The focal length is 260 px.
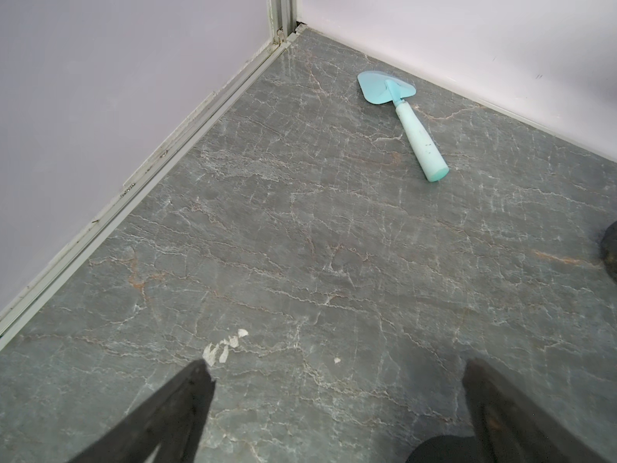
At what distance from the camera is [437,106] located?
35.8 cm

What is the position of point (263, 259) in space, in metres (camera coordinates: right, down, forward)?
(-0.043, 0.026, 0.266)

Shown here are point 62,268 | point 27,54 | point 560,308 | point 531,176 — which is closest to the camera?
point 27,54

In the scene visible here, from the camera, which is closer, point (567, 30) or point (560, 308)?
point (560, 308)

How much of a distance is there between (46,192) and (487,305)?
1.455ft

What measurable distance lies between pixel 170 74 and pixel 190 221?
0.18 meters

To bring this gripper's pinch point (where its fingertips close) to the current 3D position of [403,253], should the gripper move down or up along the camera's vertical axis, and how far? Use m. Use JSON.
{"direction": "up", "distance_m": 0.027}

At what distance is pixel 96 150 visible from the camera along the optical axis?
0.29 m

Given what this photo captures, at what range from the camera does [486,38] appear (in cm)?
33.3

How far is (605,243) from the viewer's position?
0.27 meters

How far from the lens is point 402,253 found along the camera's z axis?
269 mm

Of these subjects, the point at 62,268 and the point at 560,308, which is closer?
the point at 560,308

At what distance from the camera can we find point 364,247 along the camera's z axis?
0.27 meters

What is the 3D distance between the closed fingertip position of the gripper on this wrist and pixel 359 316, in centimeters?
15.6

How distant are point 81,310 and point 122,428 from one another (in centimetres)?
23.4

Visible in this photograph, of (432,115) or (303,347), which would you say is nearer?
(303,347)

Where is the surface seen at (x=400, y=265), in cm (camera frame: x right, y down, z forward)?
(9.7, 3.3, 26.4)

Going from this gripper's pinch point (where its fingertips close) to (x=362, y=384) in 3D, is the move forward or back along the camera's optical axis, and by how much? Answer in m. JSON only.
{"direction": "forward", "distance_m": 0.126}

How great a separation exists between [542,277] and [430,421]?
18.8 cm

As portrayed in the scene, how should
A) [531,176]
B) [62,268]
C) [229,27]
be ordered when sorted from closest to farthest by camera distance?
[62,268] → [531,176] → [229,27]

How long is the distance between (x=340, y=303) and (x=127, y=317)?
0.19 m

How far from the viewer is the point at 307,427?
0.689 ft

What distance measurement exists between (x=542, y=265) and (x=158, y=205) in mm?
419

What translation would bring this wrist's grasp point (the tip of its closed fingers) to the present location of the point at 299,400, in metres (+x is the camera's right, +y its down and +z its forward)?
(-0.016, 0.081, 0.122)

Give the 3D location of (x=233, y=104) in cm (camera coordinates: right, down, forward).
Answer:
(-9.6, -15.6, 35.0)

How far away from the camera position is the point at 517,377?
0.22m

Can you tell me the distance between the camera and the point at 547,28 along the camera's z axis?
0.971ft
